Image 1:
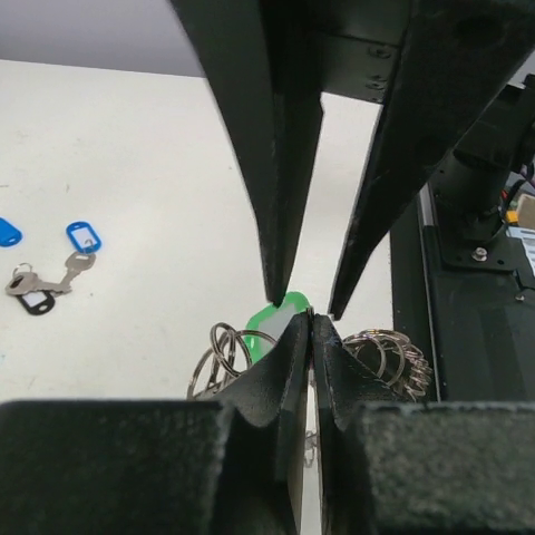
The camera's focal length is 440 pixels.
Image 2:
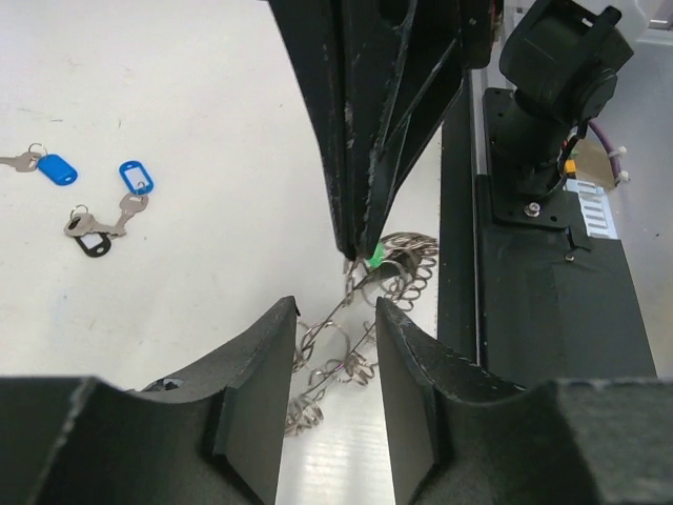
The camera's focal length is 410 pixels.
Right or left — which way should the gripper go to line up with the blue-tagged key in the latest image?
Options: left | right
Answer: left
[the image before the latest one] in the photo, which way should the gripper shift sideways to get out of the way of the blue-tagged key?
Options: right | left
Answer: right
